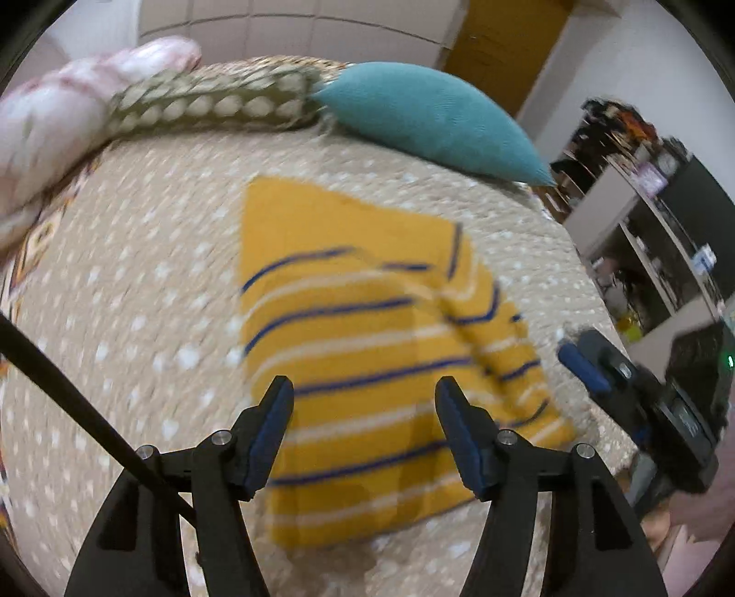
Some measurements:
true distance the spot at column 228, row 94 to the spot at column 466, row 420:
505 millimeters
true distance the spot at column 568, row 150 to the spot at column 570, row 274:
2057 millimeters
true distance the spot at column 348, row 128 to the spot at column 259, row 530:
561 millimeters
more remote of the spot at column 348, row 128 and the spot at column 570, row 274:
The spot at column 348, row 128
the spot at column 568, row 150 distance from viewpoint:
1520 millimeters
